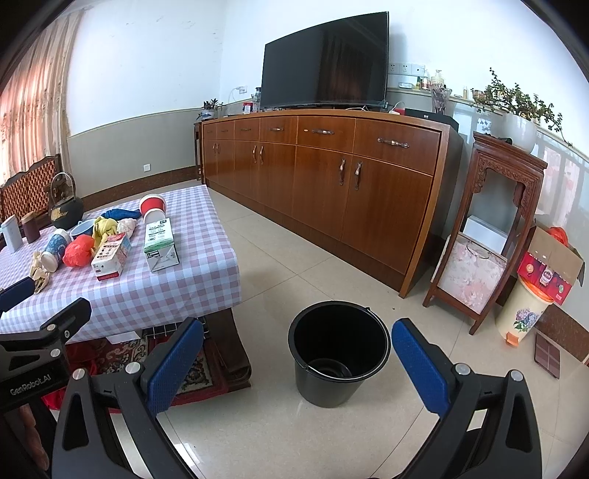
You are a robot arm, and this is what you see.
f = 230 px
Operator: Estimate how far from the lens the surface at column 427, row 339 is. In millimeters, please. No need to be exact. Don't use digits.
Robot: Seven hundred forty-six millimetres
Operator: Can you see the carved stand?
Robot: Yes
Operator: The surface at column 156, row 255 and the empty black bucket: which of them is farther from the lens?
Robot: The empty black bucket
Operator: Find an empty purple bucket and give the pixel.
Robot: Empty purple bucket not visible
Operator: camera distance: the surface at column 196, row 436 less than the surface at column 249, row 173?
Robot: Yes
